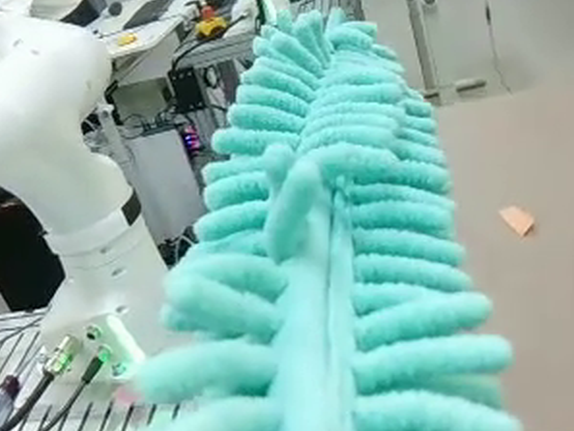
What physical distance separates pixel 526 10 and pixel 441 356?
4482mm

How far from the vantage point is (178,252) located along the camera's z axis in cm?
248.6

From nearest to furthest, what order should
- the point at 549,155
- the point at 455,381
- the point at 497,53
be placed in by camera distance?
the point at 455,381 < the point at 549,155 < the point at 497,53

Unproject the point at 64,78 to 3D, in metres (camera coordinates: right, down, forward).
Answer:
(-0.224, -0.137, 0.668)

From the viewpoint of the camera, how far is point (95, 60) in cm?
71.0

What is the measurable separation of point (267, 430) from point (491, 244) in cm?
55.3

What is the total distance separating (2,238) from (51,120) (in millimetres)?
1700

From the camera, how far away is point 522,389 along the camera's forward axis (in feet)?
1.495

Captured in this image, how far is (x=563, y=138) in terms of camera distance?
72.8 centimetres

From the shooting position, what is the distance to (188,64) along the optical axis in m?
2.159

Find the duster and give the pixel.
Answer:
(329, 283)

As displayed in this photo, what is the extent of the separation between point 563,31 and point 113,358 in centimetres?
350.2

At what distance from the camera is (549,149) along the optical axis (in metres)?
0.718

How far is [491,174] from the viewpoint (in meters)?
0.710

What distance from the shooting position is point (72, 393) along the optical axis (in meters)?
0.794

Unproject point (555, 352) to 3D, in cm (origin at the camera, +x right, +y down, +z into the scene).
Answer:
(19.4, 10.1, 47.4)

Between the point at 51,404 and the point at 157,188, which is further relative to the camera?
the point at 157,188
